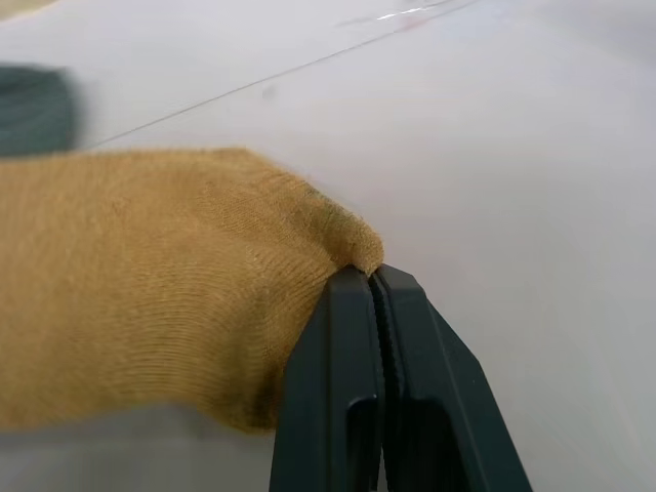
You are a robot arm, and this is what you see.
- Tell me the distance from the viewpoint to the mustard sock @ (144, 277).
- ~0.085 m.
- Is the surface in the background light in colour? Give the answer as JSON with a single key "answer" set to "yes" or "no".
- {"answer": "yes"}
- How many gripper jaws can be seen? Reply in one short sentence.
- Two gripper jaws can be seen.
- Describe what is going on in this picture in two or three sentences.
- A dark gripper comes up from the bottom edge and pinches the end of a mustard-yellow knitted fabric item, which may be a sock. The fabric stretches off to the left over a pale, smooth surface. A blurry dark grey-green object is partly visible at the left edge.
